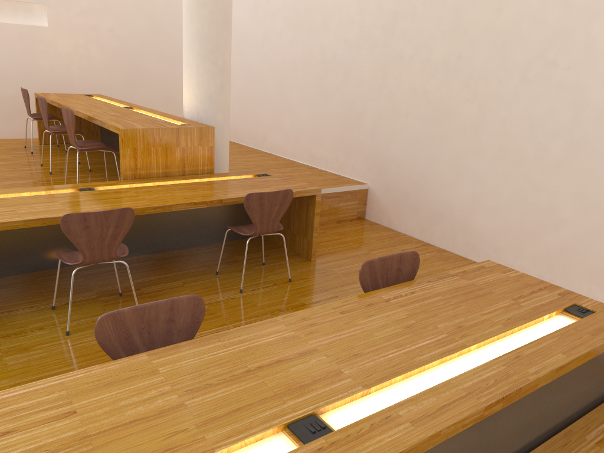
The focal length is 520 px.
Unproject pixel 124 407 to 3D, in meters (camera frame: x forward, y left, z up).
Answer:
(1.40, 0.48, -0.49)

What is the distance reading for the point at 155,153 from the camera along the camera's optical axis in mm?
4007

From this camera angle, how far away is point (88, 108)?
4.98 m

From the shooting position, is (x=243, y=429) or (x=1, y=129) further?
(x=1, y=129)

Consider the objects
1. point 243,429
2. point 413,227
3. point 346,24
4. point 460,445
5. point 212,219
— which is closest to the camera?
point 243,429

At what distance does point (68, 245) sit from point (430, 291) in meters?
2.69

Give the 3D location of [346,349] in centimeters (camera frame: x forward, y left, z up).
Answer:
(177, -15, -42)

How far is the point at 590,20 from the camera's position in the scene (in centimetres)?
350

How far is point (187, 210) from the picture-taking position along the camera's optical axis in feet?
13.9

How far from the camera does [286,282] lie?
3782mm

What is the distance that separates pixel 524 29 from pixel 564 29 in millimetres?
302

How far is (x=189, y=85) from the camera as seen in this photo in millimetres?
4611

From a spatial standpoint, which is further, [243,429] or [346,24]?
[346,24]

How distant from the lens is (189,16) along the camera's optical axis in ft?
14.6

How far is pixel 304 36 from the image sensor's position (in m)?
5.99

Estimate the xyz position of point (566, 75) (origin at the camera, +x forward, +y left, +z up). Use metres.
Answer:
(3.67, -1.86, 1.06)

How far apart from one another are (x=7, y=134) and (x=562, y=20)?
627 cm

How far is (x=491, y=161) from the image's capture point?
424cm

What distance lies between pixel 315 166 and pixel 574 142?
3009mm

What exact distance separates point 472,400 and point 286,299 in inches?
81.6

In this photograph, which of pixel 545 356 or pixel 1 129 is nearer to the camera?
pixel 545 356

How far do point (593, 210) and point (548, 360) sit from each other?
227cm

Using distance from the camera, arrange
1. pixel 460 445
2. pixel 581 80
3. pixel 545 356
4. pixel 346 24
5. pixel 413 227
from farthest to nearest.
pixel 346 24
pixel 413 227
pixel 581 80
pixel 545 356
pixel 460 445
